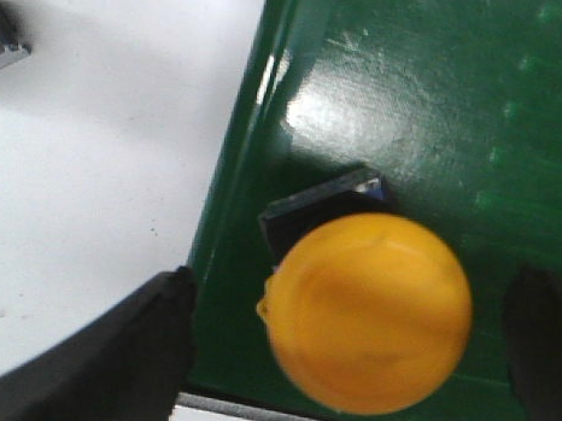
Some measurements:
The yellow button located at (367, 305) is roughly 4.7cm across.
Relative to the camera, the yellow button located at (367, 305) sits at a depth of 13.2cm.
